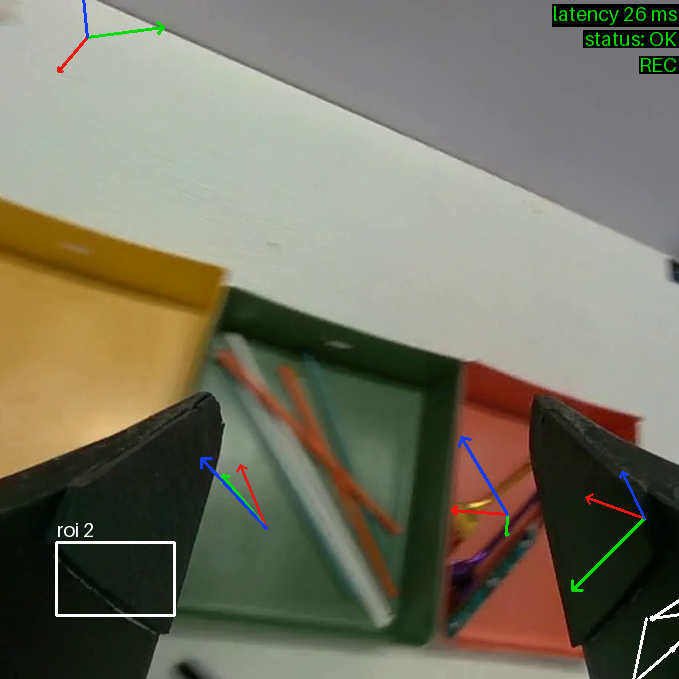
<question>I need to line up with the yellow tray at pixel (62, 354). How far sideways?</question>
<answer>8.2 inches to the left</answer>
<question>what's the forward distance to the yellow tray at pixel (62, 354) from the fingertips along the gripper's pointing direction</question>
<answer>Roughly 5.4 inches</answer>
